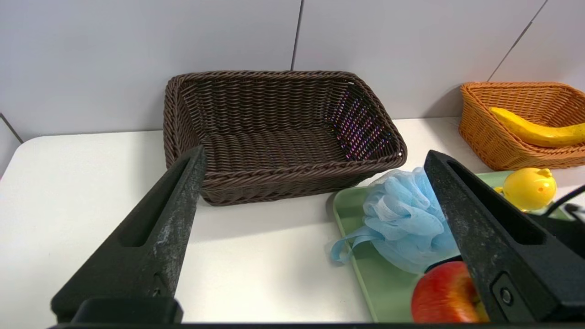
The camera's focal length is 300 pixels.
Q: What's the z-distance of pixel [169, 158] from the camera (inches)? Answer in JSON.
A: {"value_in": 12.3}
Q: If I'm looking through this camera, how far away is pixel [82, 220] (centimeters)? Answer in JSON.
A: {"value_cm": 36.0}
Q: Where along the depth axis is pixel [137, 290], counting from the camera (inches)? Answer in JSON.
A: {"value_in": 2.6}
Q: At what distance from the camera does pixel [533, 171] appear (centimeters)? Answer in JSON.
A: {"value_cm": 36.0}
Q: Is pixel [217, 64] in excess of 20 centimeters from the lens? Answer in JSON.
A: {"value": true}
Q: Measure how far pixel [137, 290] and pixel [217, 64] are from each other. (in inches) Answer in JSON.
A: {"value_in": 15.7}
